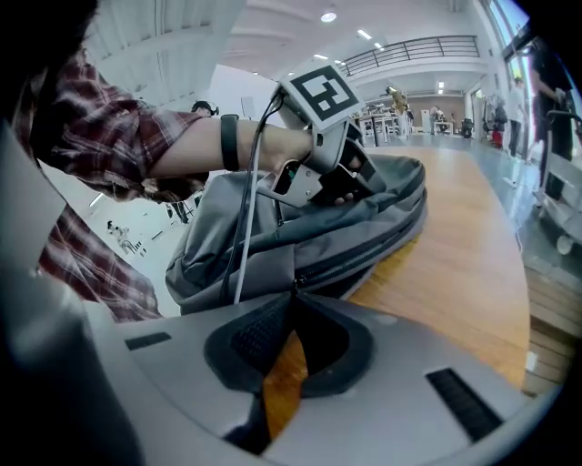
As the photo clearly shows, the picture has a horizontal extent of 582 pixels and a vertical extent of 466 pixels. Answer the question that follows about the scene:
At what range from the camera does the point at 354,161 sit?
0.500 feet

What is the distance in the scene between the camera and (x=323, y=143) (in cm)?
12.5

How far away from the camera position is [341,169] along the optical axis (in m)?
0.154

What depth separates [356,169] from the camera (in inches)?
6.27

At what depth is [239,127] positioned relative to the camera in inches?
5.84

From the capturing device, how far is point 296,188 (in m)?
0.156

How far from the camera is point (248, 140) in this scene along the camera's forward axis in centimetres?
15.3

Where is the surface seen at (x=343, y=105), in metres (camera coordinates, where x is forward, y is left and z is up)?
(0.103, -0.048, 0.119)

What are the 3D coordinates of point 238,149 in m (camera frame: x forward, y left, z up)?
(0.158, 0.072, 0.101)

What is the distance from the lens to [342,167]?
152 millimetres

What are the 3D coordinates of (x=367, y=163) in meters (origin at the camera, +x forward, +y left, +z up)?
(0.153, -0.094, 0.081)

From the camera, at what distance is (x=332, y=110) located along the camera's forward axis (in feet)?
0.344
